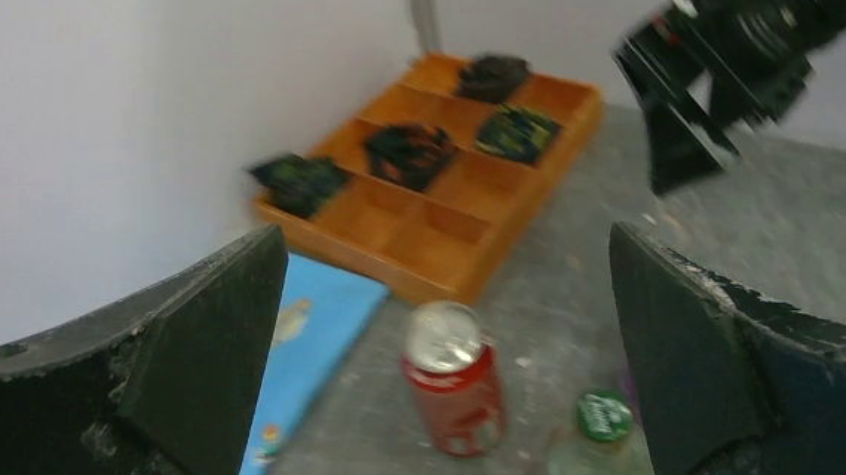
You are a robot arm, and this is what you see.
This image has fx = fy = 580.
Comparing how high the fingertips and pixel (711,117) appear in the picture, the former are lower.
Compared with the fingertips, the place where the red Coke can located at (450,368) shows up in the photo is lower.
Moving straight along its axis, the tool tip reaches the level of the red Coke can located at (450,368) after 5 centimetres.
